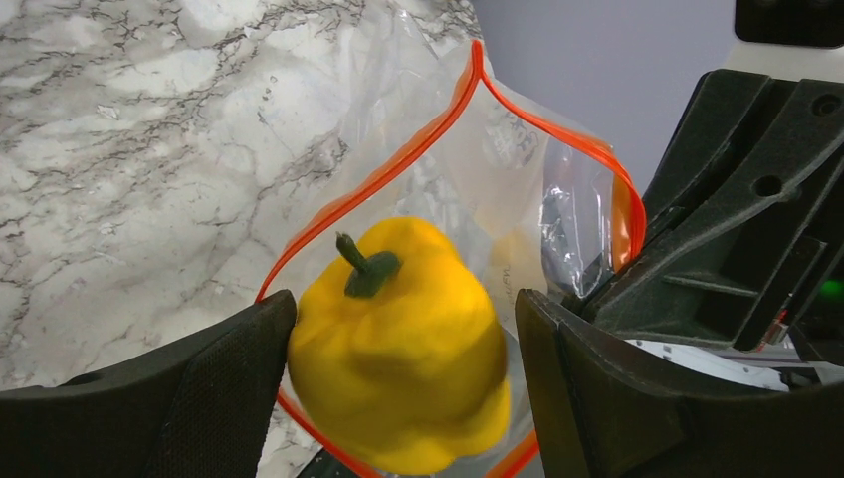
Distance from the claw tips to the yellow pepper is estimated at 40mm.
